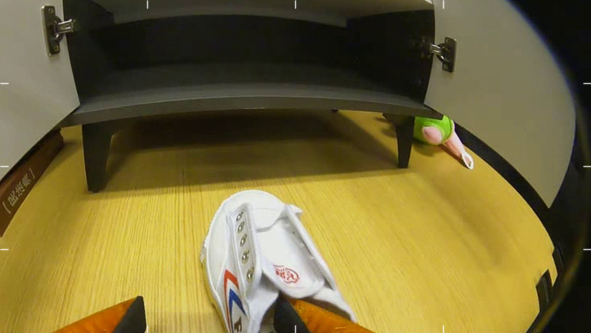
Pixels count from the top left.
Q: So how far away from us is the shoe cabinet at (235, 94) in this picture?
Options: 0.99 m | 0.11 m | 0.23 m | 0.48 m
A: 0.23 m
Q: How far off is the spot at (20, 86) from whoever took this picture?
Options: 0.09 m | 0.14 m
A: 0.09 m
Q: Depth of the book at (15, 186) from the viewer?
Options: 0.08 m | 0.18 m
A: 0.18 m
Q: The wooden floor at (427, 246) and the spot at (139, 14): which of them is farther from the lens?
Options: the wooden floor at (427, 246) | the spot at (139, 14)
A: the spot at (139, 14)
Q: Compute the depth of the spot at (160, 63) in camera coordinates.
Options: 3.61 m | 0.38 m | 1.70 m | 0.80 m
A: 0.38 m
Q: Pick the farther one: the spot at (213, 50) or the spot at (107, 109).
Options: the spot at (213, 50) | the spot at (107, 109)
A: the spot at (213, 50)
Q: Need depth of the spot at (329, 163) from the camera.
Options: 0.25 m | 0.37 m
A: 0.37 m
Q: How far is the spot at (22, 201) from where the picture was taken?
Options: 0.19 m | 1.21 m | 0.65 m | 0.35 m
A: 0.19 m
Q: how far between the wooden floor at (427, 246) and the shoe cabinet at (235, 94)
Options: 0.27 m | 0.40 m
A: 0.27 m
